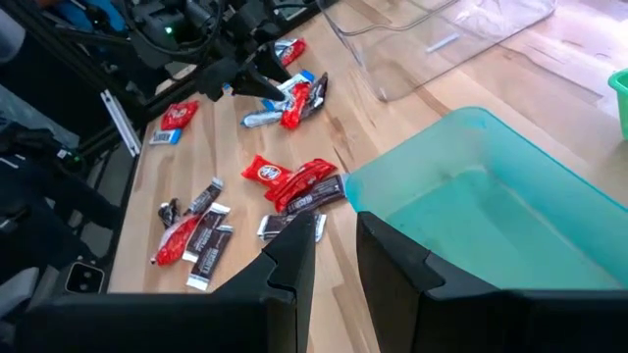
How far off are the gripper fingertips from the teal bin at <469, 190>? Report lengths in inches. Roughly is fine.
8 in

